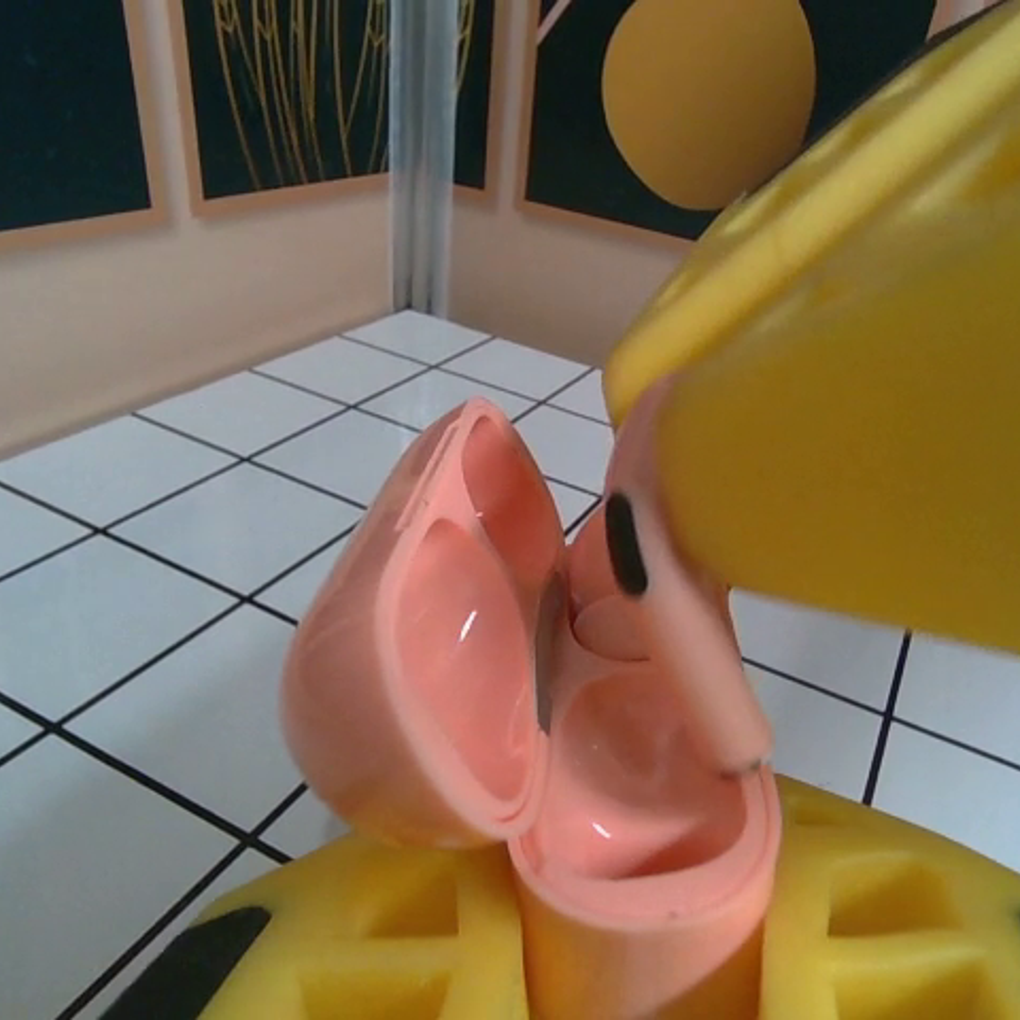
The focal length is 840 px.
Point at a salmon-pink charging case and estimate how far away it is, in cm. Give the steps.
Position in the image: (483, 695)
Edges: (358, 529), (757, 932)
Size in the image = √((757 - 358)² + (932 - 529)²) = 567 px
True size ≈ 4.3 cm
Depth = focal length × true size / size in the image = 840 × 4.3 / 567 = 6.4 cm
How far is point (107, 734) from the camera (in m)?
0.330
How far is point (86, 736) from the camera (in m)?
0.327
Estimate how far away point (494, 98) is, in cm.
73.8
